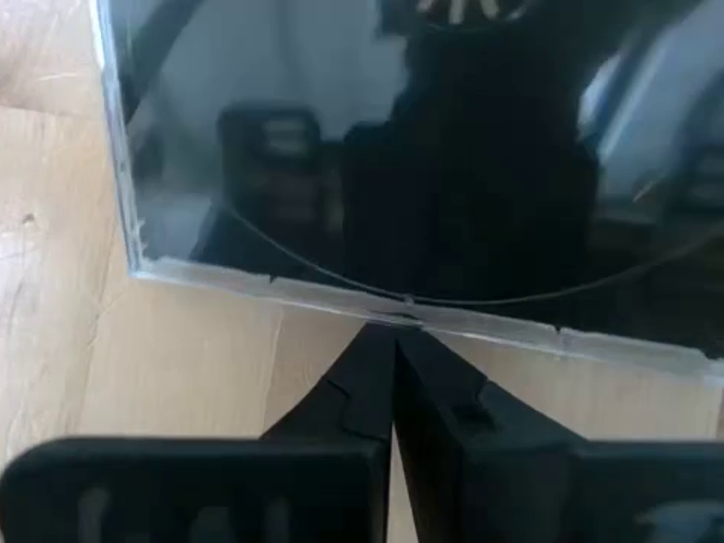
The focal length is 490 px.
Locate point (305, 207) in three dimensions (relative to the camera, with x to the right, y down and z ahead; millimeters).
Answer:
(-12, -14, 103)

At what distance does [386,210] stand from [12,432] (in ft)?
0.331

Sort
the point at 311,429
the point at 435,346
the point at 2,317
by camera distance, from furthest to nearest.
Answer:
the point at 2,317, the point at 435,346, the point at 311,429

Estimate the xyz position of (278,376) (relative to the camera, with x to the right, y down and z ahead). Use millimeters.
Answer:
(-18, 23, 104)

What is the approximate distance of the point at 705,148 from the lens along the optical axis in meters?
0.093

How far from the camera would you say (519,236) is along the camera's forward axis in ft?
0.321

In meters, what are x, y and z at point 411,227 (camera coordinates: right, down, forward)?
(0.010, -0.009, 0.101)

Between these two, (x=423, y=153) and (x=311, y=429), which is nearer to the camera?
(x=311, y=429)

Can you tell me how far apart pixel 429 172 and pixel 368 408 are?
52mm

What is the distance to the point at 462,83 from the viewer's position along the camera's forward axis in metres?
0.098

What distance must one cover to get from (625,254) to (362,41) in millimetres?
67

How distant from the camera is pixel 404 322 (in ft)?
0.331

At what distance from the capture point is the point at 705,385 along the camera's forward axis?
3.76 inches

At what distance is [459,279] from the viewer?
0.100m

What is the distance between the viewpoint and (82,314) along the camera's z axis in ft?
0.356

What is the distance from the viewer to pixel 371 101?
0.100 metres

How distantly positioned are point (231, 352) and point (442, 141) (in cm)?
6.3

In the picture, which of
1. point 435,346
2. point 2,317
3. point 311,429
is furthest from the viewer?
point 2,317

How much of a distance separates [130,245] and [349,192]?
0.051 m

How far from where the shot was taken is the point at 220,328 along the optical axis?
10.5 cm

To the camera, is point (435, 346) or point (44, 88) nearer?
point (435, 346)

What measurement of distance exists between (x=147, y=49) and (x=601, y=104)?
9.5 cm
